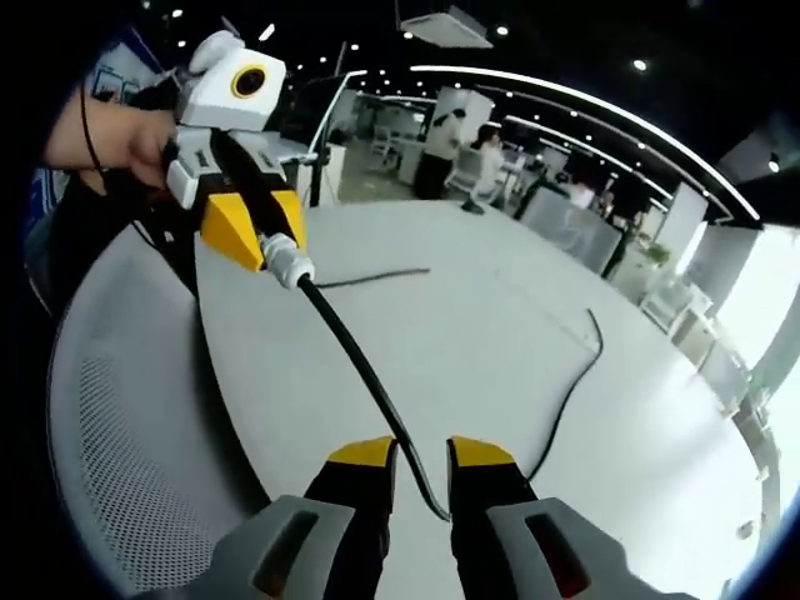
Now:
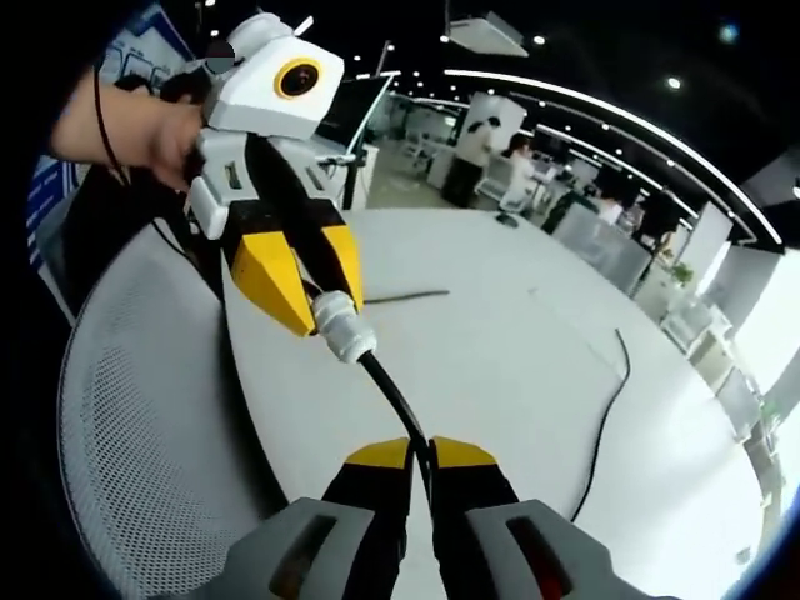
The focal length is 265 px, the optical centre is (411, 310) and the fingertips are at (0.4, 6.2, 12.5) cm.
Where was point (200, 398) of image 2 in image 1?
[180, 392]
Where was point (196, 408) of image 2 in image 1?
[176, 403]
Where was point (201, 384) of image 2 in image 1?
[180, 378]
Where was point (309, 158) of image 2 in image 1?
[261, 144]
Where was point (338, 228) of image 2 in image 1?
[284, 192]
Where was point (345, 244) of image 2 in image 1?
[289, 202]
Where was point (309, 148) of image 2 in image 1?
[262, 137]
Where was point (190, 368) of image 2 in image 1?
[168, 359]
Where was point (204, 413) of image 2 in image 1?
[183, 408]
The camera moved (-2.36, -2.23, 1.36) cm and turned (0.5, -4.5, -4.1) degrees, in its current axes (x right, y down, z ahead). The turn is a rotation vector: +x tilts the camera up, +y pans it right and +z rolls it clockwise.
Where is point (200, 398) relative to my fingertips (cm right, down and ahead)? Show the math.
In image 1: (180, 392)
Lens distortion: too large to triangulate
Depth by eye ≈ 20.3 cm
Right of the camera ≈ -22.5 cm
Down from the camera ≈ 9.3 cm
From the fingertips = (right, down, depth) - fingertips = (-22.5, 9.3, 20.3) - (0.4, 6.2, 12.5) = (-22.9, 3.1, 7.8) cm
Would the fingertips close on that exact spot? no
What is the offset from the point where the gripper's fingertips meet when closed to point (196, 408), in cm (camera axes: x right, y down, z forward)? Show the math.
In image 1: (176, 403)
Lens distortion: too large to triangulate
Depth by eye ≈ 18.9 cm
Right of the camera ≈ -21.9 cm
Down from the camera ≈ 9.9 cm
From the fingertips = (right, down, depth) - fingertips = (-21.9, 9.9, 18.9) - (0.4, 6.2, 12.5) = (-22.3, 3.7, 6.4) cm
Would the fingertips close on that exact spot? no
